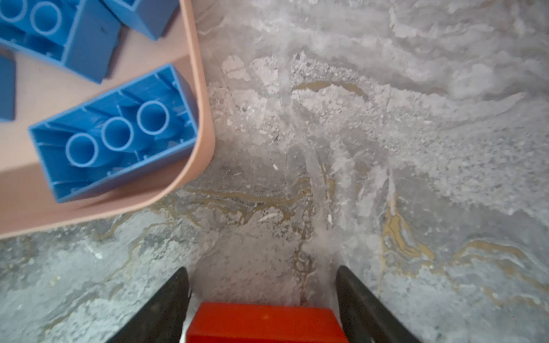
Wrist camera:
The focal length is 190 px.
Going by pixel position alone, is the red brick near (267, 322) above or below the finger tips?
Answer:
below
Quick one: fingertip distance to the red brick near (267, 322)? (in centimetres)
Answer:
1.7
